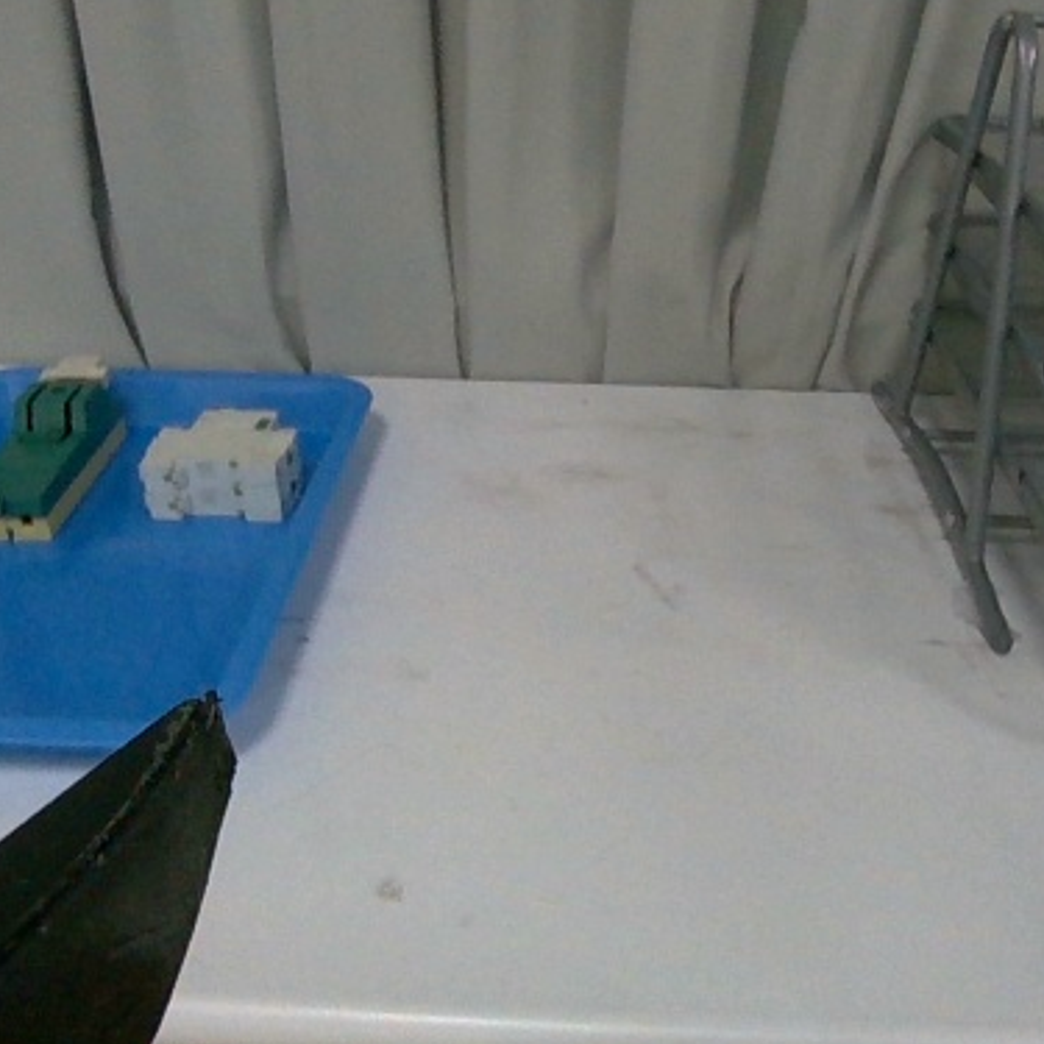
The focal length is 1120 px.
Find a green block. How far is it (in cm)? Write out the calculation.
Location: (45, 463)
Edges: (9, 435), (90, 489)
Size in the image = sqrt((90 - 9)**2 + (489 - 435)**2) = 97 px
Physical size ~ 5.6 cm
Depth = focal length * physical size / size in the image = 1120 * 5.6 / 97 = 64.7 cm
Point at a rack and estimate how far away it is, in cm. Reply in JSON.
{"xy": [1006, 349], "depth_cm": 54.1}
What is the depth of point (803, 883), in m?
0.408
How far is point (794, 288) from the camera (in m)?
0.704
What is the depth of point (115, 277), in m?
0.739
